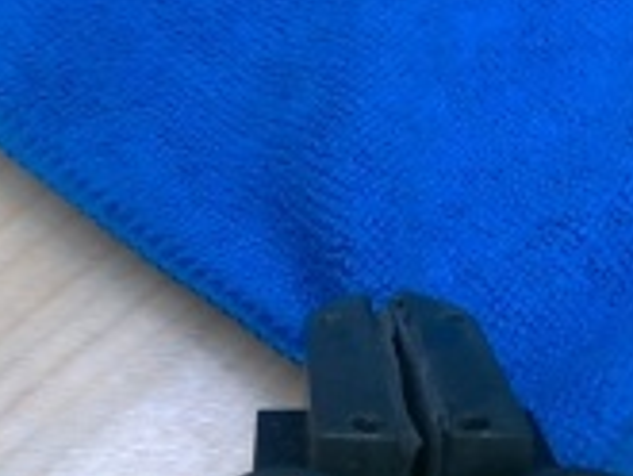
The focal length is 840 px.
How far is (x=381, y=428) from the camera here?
0.076 metres

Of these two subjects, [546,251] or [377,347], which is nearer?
[377,347]

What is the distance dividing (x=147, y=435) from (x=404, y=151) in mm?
57

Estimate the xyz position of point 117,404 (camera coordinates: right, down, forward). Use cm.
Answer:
(-3.0, 2.6, 12.4)

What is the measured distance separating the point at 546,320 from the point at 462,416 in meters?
0.036

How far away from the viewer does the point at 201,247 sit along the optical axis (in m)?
0.116

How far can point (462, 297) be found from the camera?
0.361 feet

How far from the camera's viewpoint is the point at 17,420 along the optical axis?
12.2 cm

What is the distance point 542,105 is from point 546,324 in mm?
40

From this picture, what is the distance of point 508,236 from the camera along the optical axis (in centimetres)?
11.6

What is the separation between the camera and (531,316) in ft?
0.356

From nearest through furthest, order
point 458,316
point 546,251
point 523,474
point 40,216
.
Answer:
1. point 523,474
2. point 458,316
3. point 546,251
4. point 40,216

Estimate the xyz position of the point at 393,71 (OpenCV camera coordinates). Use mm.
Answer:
(12, -26, 133)

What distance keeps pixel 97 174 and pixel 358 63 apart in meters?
0.044

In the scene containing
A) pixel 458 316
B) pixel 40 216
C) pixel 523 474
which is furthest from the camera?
pixel 40 216

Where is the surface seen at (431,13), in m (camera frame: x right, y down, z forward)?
(0.019, -0.037, 0.142)

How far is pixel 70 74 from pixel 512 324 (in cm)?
7.8

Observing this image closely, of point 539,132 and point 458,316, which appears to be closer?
point 458,316

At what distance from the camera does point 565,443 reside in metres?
0.099

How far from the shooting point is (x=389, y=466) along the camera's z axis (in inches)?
2.93

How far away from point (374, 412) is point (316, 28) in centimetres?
7.8

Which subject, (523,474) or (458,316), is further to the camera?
(458,316)

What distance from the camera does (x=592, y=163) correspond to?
125 mm
